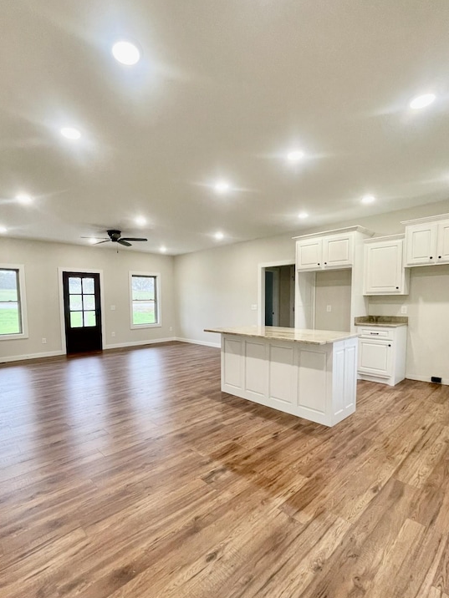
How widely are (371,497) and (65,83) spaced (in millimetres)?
3476

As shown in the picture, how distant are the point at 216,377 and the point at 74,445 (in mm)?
2729

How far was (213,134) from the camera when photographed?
107 inches

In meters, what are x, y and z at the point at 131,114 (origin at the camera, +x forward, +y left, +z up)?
(2.37, 0.73, 1.41)

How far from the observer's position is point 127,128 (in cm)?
255

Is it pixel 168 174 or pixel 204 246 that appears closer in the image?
pixel 168 174

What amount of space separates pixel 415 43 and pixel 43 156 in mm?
3097

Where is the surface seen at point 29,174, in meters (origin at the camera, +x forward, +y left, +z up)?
(3.40, 2.25, 1.41)

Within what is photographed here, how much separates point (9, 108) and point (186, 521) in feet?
10.4

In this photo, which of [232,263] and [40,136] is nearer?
[40,136]

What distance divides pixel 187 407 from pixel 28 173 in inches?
131

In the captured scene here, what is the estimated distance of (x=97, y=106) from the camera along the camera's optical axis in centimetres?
224

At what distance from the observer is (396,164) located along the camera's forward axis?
3431 millimetres

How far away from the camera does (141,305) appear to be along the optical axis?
28.8ft

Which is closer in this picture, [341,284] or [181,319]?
[341,284]

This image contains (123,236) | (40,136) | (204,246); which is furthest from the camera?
(204,246)

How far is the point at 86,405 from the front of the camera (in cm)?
367

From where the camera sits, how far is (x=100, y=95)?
213 centimetres

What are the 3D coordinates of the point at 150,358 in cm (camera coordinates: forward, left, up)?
(661, 172, -140)

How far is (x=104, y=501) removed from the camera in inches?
74.6

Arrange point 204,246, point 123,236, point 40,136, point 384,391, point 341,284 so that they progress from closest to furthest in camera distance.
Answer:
point 40,136 → point 384,391 → point 341,284 → point 123,236 → point 204,246

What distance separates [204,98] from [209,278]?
6230 millimetres

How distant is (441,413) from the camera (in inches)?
137
